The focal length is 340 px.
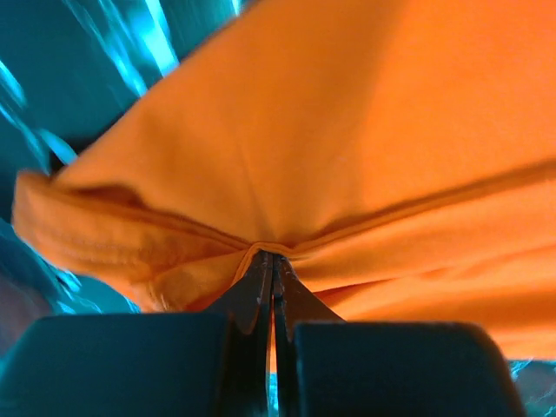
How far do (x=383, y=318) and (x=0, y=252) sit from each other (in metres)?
0.198

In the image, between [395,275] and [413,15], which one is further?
[395,275]

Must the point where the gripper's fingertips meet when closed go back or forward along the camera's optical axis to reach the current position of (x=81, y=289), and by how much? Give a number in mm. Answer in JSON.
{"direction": "forward", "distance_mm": 52}

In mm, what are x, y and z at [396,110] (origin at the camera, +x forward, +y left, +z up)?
(96, -33, 29)

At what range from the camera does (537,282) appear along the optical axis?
13.3 cm

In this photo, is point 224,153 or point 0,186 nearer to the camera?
point 224,153

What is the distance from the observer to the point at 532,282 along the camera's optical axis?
0.439ft

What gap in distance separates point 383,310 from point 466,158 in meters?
0.082

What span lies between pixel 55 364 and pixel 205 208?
9.9cm

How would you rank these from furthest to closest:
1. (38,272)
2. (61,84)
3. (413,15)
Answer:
1. (38,272)
2. (61,84)
3. (413,15)

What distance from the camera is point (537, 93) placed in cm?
8.7

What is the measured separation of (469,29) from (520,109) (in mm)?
28

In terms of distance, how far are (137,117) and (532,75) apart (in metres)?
0.111

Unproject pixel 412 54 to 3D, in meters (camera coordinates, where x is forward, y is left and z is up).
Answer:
(0.085, -0.034, 0.040)

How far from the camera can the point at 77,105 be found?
0.108 meters

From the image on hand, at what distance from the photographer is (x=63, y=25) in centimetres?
9.0

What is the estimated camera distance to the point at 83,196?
133mm

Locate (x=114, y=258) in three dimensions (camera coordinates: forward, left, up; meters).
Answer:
(0.145, 0.071, -0.020)

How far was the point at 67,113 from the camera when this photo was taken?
0.111 m

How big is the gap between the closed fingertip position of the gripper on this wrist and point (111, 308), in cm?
13.0

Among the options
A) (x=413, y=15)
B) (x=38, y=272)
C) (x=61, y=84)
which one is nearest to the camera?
(x=413, y=15)

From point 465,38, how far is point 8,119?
14.3 cm

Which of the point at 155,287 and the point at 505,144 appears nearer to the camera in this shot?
the point at 505,144

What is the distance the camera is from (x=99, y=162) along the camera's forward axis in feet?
0.393

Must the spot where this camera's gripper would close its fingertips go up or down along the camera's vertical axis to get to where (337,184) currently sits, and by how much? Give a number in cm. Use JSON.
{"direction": "up", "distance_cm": 2.8}

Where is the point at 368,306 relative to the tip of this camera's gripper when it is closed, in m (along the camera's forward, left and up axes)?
(0.003, -0.042, -0.023)

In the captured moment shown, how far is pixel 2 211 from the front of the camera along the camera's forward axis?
0.154 metres
